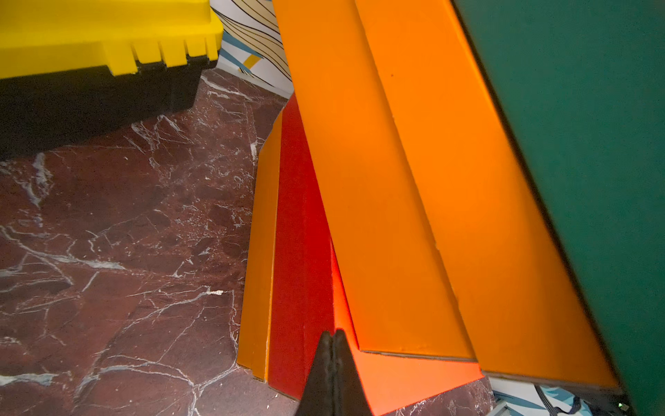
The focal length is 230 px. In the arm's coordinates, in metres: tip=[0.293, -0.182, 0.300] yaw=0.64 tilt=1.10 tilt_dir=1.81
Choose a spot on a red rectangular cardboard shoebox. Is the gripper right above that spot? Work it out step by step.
Red rectangular cardboard shoebox: at (301, 251)
Where the gripper would land: (195, 340)
Gap right in the image ≈ 0.035 m
Gap up in the image ≈ 0.065 m
Image right, in the arm's axes = (cos(yaw), sin(yaw)) = (cos(0.64), sin(0.64)) = (0.802, 0.597)
Image up, in the arm's axes = (-sin(yaw), cos(yaw)) = (-0.597, 0.802)
Move = gap right × image right + gap up × image up = 0.035 × (0.802, 0.597) + 0.065 × (-0.597, 0.802) = (-0.011, 0.073) m
New position = tip + move = (0.293, -0.182) + (-0.011, 0.073) = (0.282, -0.109) m
Length of the move = √((-0.011)² + 0.073²) = 0.074 m
Lined up (within 0.02 m)? 0.074 ≥ 0.02, so no
